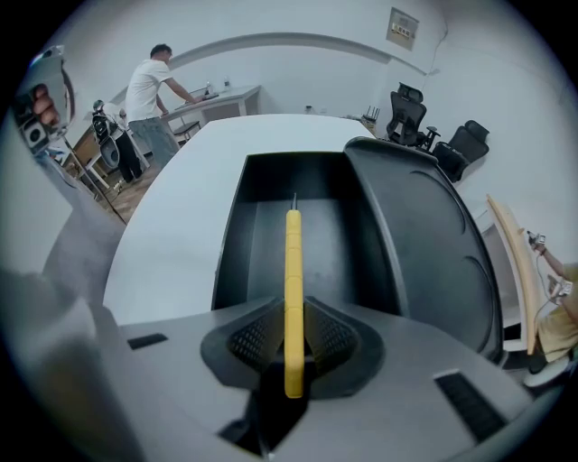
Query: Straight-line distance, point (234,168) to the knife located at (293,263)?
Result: I get 21.1 centimeters.
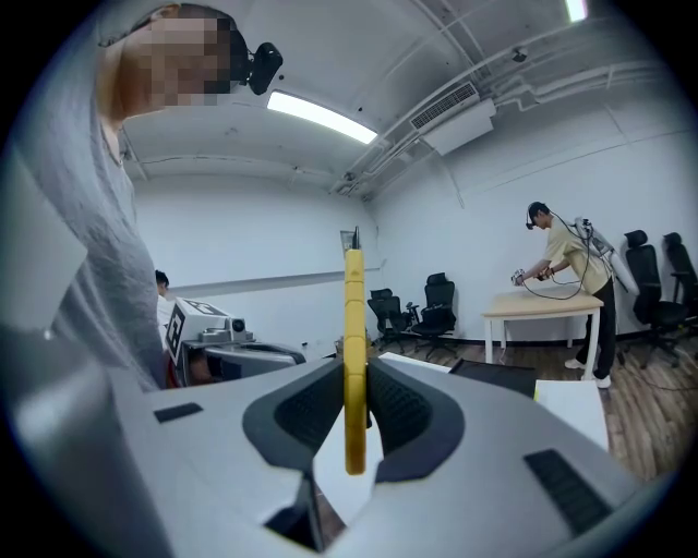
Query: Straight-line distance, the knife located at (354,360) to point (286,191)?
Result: I get 283.6 centimeters.
